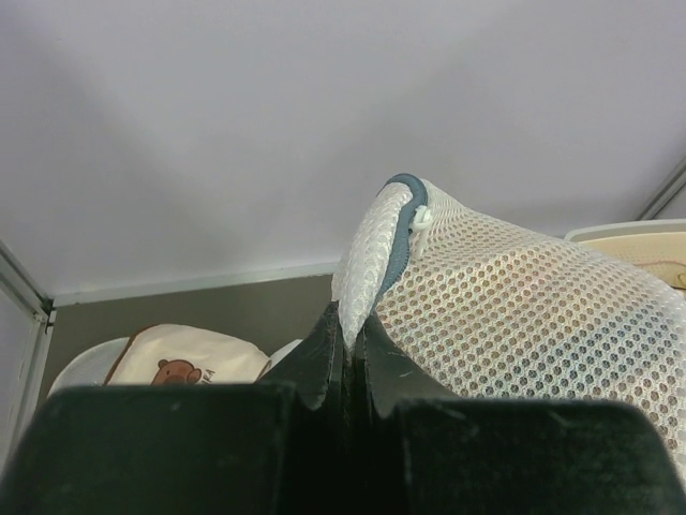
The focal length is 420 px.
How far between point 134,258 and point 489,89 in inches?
23.72

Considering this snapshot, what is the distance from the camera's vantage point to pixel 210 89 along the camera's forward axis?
1.626ft

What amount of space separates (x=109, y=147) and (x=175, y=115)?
9.6 centimetres

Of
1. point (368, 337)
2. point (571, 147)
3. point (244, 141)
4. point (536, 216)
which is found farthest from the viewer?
point (536, 216)

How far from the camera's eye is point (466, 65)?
1.799 feet

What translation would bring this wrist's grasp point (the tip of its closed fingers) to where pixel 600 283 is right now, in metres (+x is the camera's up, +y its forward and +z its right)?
(0.009, 0.008, 0.095)

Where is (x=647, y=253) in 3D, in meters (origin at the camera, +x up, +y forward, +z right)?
(0.008, 0.714, 0.516)

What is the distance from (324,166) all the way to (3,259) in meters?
0.484

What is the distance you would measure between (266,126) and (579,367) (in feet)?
1.631

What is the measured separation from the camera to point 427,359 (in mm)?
137

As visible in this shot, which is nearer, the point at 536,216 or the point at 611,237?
the point at 611,237

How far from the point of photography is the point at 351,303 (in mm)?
114

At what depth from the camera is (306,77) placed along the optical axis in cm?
51.2

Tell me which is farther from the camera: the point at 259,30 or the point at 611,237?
the point at 611,237

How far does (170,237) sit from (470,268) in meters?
0.605

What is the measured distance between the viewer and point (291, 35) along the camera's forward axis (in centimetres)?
47.0

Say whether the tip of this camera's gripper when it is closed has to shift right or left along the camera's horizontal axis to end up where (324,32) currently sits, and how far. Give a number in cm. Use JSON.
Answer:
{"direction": "left", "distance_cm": 2.9}

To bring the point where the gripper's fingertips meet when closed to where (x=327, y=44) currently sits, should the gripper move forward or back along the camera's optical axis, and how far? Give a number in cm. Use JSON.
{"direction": "forward", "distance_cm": 33.8}

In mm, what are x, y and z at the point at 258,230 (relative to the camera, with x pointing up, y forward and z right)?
(46, 694, -148)

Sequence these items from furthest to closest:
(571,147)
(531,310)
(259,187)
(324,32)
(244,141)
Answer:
(571,147) → (259,187) → (244,141) → (324,32) → (531,310)

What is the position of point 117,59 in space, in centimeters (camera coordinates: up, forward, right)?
(21.4, 44.7, -24.9)

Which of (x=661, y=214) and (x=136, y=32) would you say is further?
(x=661, y=214)

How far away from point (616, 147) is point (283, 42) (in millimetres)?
614

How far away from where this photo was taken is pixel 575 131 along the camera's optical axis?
68.3cm

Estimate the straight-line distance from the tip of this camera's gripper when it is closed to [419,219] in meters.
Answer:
0.042

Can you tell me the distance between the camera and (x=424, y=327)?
142 millimetres

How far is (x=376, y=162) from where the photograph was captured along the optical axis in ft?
2.103
